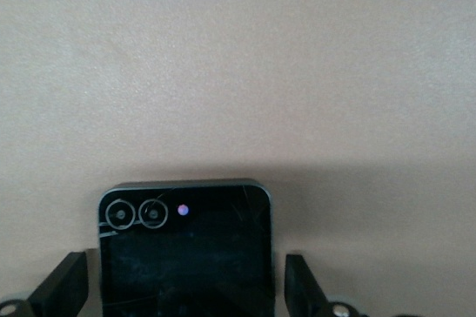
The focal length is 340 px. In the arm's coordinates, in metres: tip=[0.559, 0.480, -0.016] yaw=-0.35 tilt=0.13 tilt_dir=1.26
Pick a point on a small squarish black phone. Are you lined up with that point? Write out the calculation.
Small squarish black phone: at (185, 246)
Spot straight below the gripper: (189, 262)
Gap right in the picture: about 0.000 m
Gap up in the picture: about 0.016 m
Picture right, in the arm's axes = (cos(yaw), sin(yaw)) = (cos(-0.35), sin(-0.35)) = (0.939, -0.343)
Picture up, in the arm's axes = (-sin(yaw), cos(yaw)) = (0.343, 0.939)
Move = gap right * picture right + gap up * picture up = 0.000 * (0.939, -0.343) + 0.016 * (0.343, 0.939) = (0.005, 0.015) m
Target = tip + move = (0.559, 0.480) + (0.005, 0.015) = (0.564, 0.495) m
Distance to move = sqrt(0.005^2 + 0.015^2) = 0.016 m
Lined up (within 0.02 m)? 0.016 < 0.02, so yes
